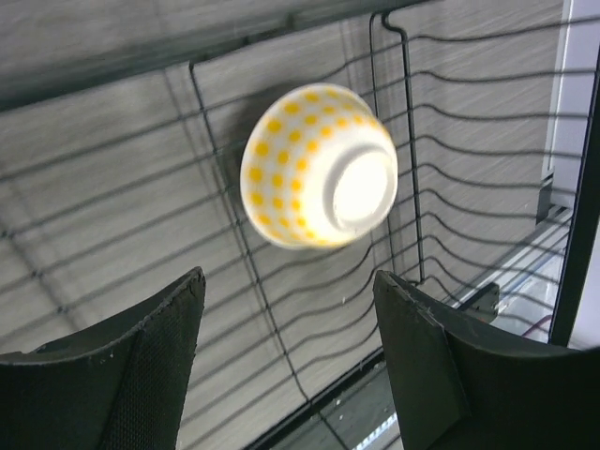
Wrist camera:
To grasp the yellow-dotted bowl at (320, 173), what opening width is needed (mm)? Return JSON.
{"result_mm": 100}

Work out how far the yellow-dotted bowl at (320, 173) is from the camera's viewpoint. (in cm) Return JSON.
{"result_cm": 21.4}

